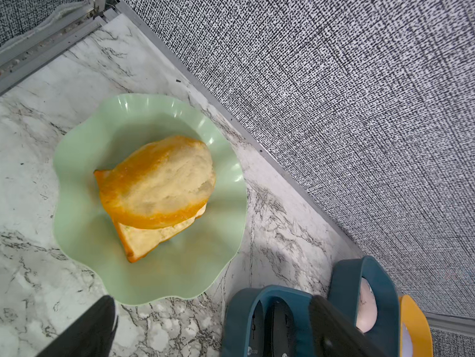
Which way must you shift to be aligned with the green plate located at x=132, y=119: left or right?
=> left
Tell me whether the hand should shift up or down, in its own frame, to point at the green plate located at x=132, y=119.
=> up
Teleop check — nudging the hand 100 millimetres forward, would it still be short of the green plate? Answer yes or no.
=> yes
